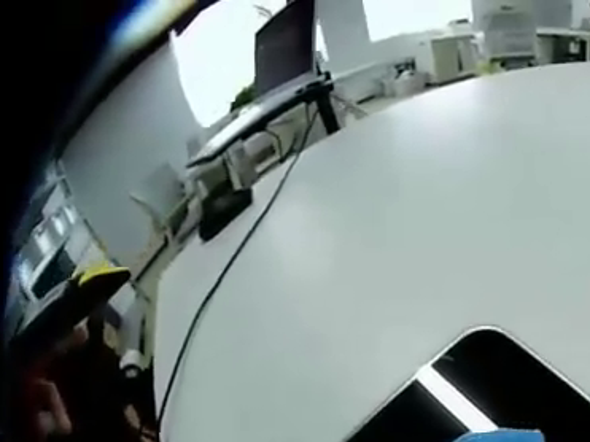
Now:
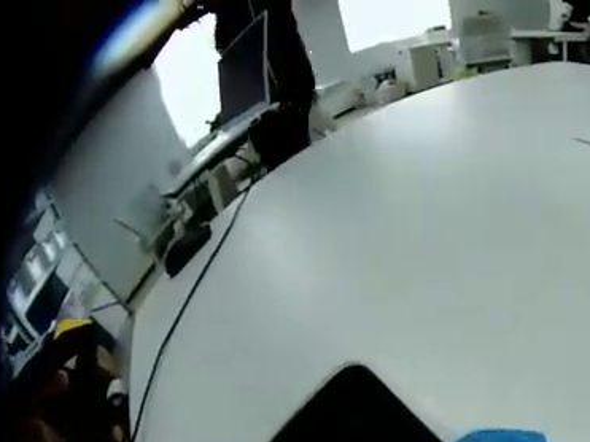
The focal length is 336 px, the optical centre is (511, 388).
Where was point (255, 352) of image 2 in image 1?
[319, 322]
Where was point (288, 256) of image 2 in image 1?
[344, 229]
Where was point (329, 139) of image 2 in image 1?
[358, 124]
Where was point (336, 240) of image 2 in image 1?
[402, 215]
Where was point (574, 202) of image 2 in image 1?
out of view
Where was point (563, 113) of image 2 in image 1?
out of view
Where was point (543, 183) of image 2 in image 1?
out of view
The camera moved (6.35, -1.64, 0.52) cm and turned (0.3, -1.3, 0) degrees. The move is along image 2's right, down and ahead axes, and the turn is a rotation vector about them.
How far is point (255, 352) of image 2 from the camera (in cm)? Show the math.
Match in image 1: (319, 322)
Lens distortion: too large to triangulate
Depth by eye ≈ 19.0 cm
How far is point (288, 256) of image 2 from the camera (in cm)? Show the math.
Match in image 1: (344, 229)
Lens distortion: too large to triangulate
Depth by eye ≈ 23.6 cm
